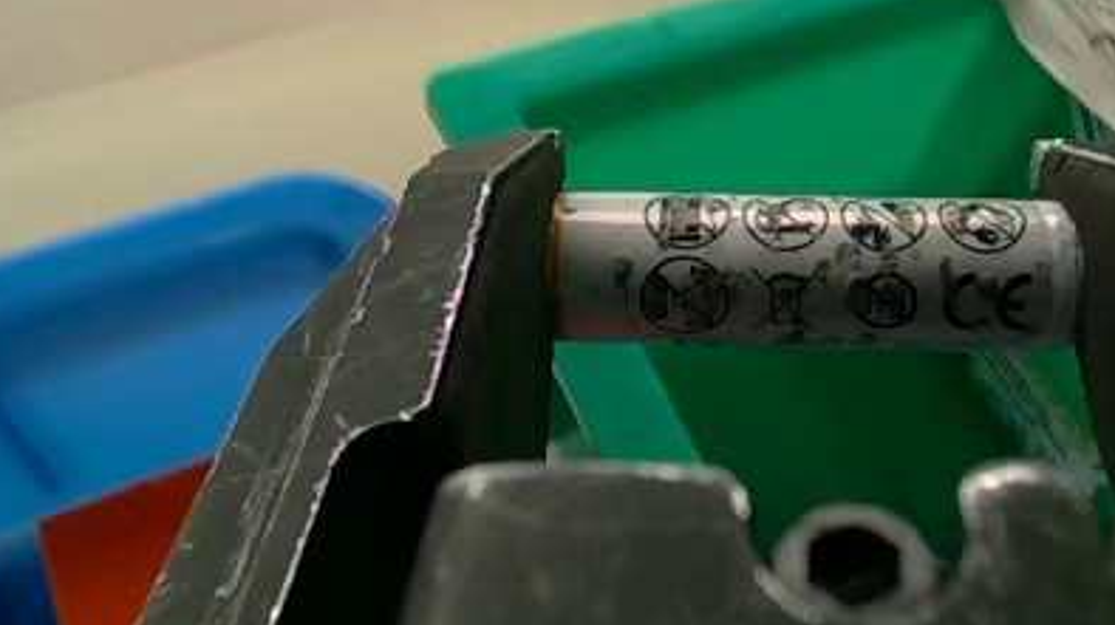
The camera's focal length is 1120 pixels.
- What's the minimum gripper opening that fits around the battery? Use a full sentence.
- For the battery, the width is 1.3 cm.
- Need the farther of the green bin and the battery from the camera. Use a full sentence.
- From the camera's viewpoint, the farther of the green bin and the battery is the green bin.
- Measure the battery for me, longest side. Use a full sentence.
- Taking its longest dimension, the battery measures about 4.6 cm.
